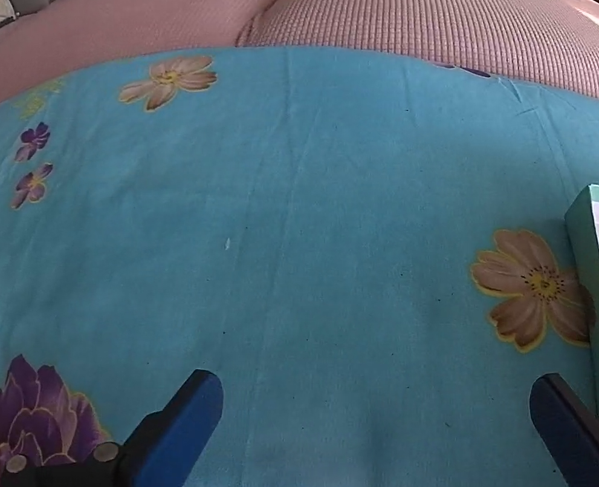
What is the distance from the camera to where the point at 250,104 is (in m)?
0.252

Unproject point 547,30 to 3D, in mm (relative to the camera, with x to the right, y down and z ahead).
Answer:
(284, -271, 322)

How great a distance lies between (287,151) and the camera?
223 millimetres

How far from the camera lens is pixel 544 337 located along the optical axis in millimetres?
148

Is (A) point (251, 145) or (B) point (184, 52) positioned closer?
(A) point (251, 145)

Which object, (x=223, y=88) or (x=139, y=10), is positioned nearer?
(x=223, y=88)

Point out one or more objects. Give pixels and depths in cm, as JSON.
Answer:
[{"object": "pink-covered sofa", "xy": [427, 0], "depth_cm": 35.9}, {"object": "blue flowered cloth", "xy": [306, 232], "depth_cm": 19.0}, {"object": "tray", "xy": [584, 261], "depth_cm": 15.1}]

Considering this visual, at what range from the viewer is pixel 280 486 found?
0.125 metres

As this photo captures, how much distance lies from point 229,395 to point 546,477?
0.471ft

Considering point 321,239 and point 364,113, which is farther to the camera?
point 364,113

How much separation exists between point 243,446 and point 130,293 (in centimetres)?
9.5

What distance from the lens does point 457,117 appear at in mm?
234

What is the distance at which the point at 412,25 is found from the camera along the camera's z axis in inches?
12.91

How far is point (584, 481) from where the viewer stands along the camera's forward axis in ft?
0.177

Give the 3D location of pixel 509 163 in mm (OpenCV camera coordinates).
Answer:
(134, -55, 210)

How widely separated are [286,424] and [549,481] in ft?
0.390

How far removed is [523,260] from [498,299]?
31mm

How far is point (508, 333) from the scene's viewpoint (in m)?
0.152
